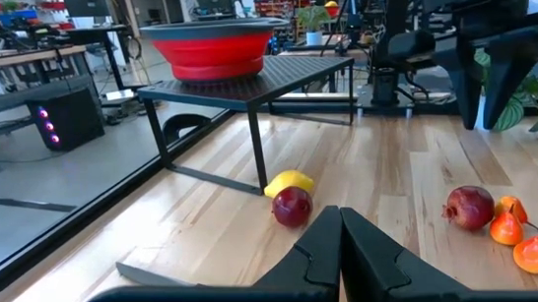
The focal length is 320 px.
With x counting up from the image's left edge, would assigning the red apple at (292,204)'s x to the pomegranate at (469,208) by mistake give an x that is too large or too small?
too small
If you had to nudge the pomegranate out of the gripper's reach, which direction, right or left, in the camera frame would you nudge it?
right
